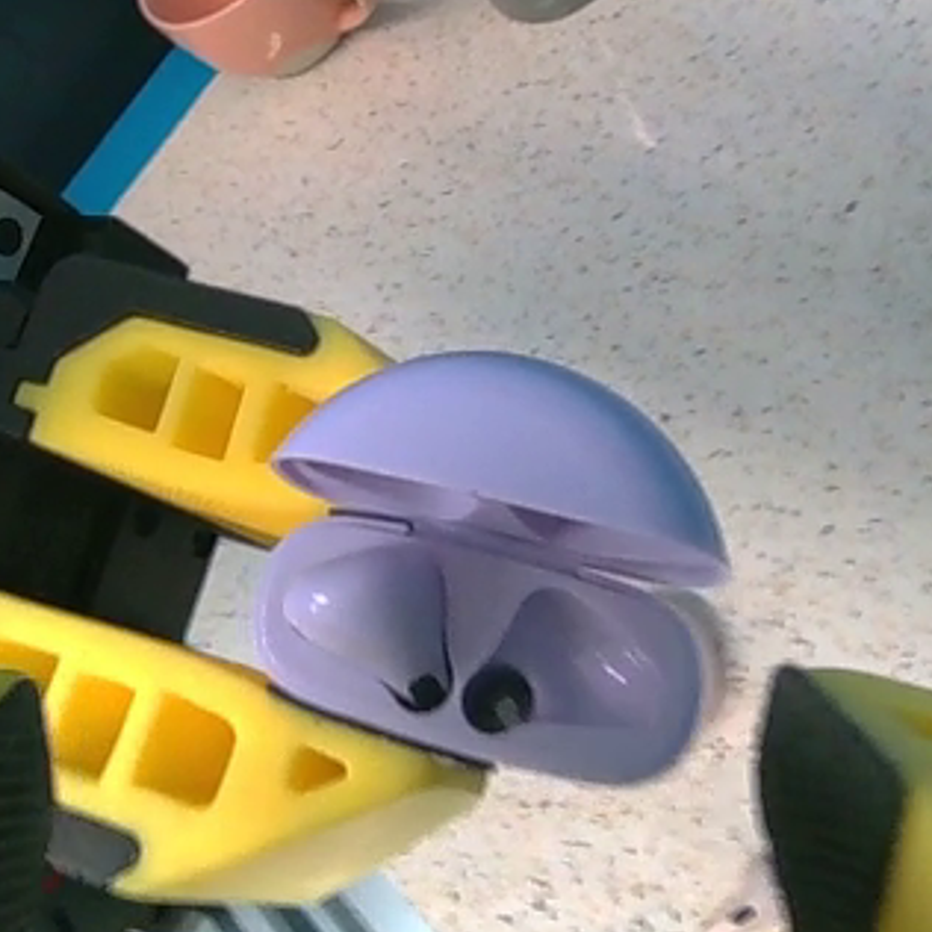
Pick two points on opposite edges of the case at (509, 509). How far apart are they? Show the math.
Physical span ≈ 4.2 cm
Edge pixels: (464, 758), (537, 360)
Apparent span = √((537 − 464)² + (758 − 360)²) = 405 px
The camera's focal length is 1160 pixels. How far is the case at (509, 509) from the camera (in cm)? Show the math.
Depth = focal length × physical span / apparent span = 1160 × 4.2 / 405 = 12.0 cm
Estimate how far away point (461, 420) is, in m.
0.111
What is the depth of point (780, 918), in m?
0.334
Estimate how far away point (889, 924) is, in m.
0.071
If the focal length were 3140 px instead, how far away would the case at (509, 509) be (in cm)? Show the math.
Depth = focal length × physical span / apparent span = 3140 × 4.2 / 405 = 32.6 cm
